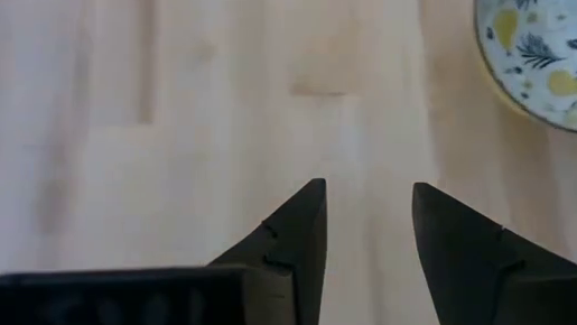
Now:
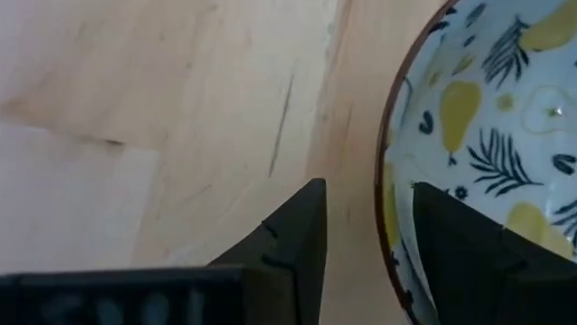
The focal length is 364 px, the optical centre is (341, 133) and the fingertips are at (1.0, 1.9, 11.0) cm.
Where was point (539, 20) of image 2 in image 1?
out of view
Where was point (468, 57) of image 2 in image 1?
out of view
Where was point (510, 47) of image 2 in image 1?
out of view
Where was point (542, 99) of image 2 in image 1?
[553, 10]
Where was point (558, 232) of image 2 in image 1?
out of view
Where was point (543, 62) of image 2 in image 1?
out of view
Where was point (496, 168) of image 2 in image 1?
[535, 54]
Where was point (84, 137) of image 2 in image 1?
[324, 94]
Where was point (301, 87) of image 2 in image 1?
[410, 41]
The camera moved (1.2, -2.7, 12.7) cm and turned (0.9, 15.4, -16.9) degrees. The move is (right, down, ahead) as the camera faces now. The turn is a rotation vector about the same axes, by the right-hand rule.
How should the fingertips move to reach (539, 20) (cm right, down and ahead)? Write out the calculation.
Match in image 1: out of view, so can't triangulate
Estimated depth: about 11.7 cm
Right of the camera = (x - centre x) * depth / focal length = (539 - 341) * 11.7 / 364 = 6.4 cm
Down from the camera = (y - centre y) * depth / focal length = (20 - 133) * 11.7 / 364 = -3.6 cm
From the fingertips = (right, down, depth) - fingertips = (6.4, -3.6, 11.7) - (1.0, 1.9, 11.0) = (5.4, -5.5, 0.7) cm
Would the fingertips close on that exact spot? no
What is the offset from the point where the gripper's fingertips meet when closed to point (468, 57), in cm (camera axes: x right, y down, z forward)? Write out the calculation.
Match in image 1: out of view, so can't triangulate
Estimated depth: about 11.7 cm
Right of the camera = (x - centre x) * depth / focal length = (468 - 341) * 11.7 / 364 = 4.1 cm
Down from the camera = (y - centre y) * depth / focal length = (57 - 133) * 11.7 / 364 = -2.4 cm
From the fingertips = (right, down, depth) - fingertips = (4.1, -2.4, 11.7) - (1.0, 1.9, 11.0) = (3.1, -4.3, 0.7) cm
Would the fingertips close on that exact spot? no
